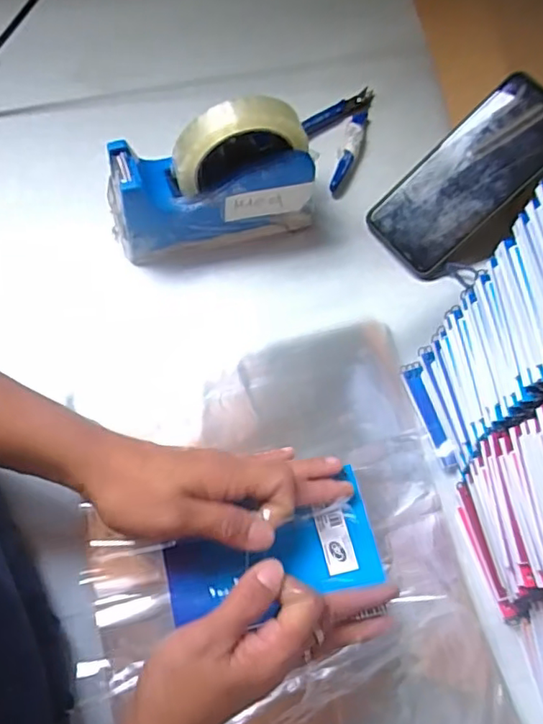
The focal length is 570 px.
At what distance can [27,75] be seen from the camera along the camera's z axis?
0.544 meters

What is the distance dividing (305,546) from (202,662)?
0.099m

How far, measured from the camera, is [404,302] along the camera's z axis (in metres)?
0.479

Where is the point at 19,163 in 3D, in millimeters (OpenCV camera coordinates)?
(-229, -180, 522)

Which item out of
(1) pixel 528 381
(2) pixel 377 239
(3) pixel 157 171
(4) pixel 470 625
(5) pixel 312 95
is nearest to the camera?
(1) pixel 528 381

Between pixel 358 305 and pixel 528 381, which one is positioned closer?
pixel 528 381

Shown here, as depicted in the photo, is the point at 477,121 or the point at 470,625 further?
the point at 477,121

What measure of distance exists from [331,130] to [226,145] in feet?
0.526

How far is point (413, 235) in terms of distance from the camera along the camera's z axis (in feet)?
1.610

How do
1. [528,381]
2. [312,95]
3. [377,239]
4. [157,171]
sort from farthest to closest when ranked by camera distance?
[312,95] > [377,239] > [157,171] > [528,381]

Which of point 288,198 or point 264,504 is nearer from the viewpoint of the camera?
point 264,504

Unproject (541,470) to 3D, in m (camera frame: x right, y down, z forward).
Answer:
(0.155, 0.063, 0.327)

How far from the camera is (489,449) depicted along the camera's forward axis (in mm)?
373

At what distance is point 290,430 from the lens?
433mm

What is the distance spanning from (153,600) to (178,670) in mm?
117

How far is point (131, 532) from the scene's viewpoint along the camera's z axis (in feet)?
1.006

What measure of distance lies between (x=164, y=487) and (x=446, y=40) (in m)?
0.494

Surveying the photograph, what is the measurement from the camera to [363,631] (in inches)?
13.25

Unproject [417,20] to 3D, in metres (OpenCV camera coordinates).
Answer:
(0.143, -0.333, 0.563)

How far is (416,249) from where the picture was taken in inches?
19.30

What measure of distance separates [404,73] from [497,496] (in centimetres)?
42.2

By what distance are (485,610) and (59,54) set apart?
0.609 metres

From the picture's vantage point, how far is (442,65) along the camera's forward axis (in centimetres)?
55.0
